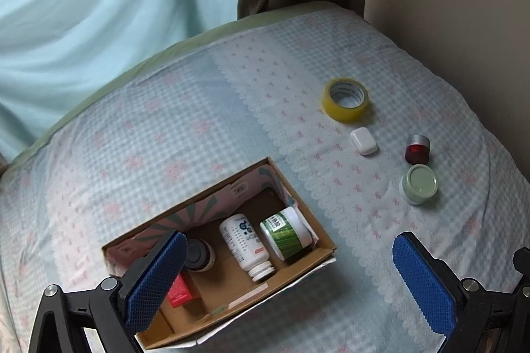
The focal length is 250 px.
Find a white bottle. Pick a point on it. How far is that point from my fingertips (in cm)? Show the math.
Where the fingertips would meet: at (290, 227), depth ≈ 13.1 cm
White bottle: at (245, 242), depth ≈ 35.4 cm
Forward = object depth - fingertip depth = 35.4 - 13.1 = 22.3 cm
Right of the fingertips ≈ -6.8 cm
Down from the fingertips ≈ 8.5 cm
Straight-line distance = sqrt(forward^2 + right^2 + down^2) = sqrt(22.3^2 + (-6.8)^2 + 8.5^2) = 24.8 cm
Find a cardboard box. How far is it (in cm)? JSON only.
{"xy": [315, 258], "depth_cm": 30.9}
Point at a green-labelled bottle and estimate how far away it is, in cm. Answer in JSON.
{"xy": [287, 234], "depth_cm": 34.0}
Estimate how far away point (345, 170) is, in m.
0.46
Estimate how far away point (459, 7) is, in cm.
50.2
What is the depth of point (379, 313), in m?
0.34
